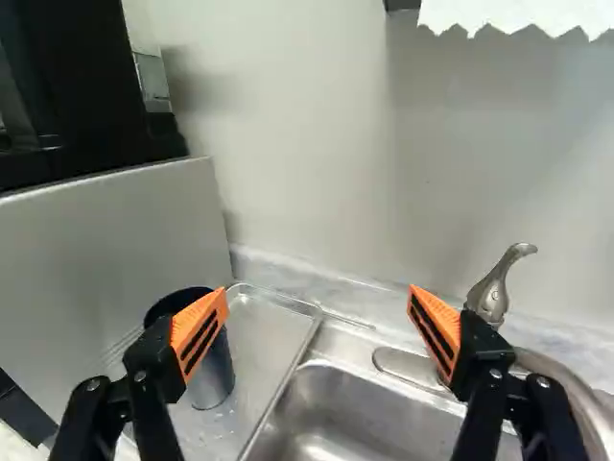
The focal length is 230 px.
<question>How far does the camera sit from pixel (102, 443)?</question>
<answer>0.09 m</answer>
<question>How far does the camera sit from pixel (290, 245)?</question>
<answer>0.53 m</answer>
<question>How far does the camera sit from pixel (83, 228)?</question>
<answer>0.27 m</answer>
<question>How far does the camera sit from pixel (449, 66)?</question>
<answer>0.30 m</answer>
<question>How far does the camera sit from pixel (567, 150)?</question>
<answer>0.29 m</answer>
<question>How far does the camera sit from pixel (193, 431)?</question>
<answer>0.32 m</answer>
